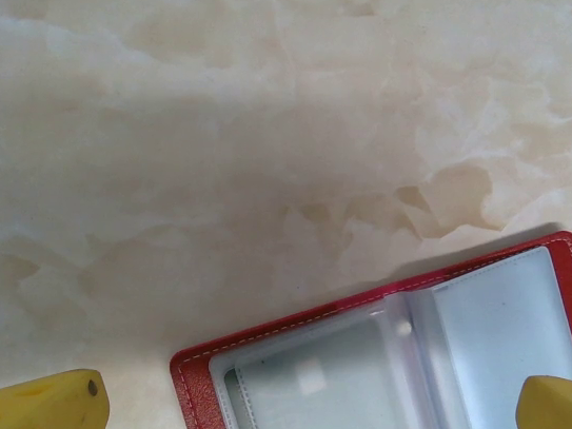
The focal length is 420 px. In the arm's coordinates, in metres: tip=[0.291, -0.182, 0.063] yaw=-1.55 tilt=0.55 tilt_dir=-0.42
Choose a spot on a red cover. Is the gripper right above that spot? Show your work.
Red cover: pixel (193, 381)
Where the gripper would land: (276, 348)
Gap right in the image ≈ -0.027 m
Gap up in the image ≈ -0.009 m
Image right, in the arm's axes = (cos(yaw), sin(yaw)) = (cos(-1.55), sin(-1.55)) = (0.021, -1.000)
Image up, in the arm's axes = (-sin(yaw), cos(yaw)) = (1.000, 0.021)
Move = gap right · image right + gap up · image up = -0.027 · (0.021, -1.000) + (-0.009) · (1.000, 0.021) = (-0.010, 0.027) m
Target = tip + move = (0.291, -0.182) + (-0.010, 0.027) = (0.281, -0.155) m
Distance to move = √((-0.010)² + 0.027²) = 0.029 m
Lined up (within 0.02 m)? 0.029 ≥ 0.02, so no
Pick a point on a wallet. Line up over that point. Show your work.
Wallet: pixel (382, 389)
Where the gripper would land: (276, 348)
Gap right in the image ≈ 0.039 m
Gap up in the image ≈ -0.017 m
Image right, in the arm's axes = (cos(yaw), sin(yaw)) = (cos(-1.55), sin(-1.55)) = (0.021, -1.000)
Image up, in the arm's axes = (-sin(yaw), cos(yaw)) = (1.000, 0.021)
Move = gap right · image right + gap up · image up = 0.039 · (0.021, -1.000) + (-0.017) · (1.000, 0.021) = (-0.016, -0.039) m
Target = tip + move = (0.291, -0.182) + (-0.016, -0.039) = (0.275, -0.221) m
Distance to move = √((-0.016)² + (-0.039)²) = 0.042 m
Already lined up (within 0.02 m)? 0.042 ≥ 0.02, so no
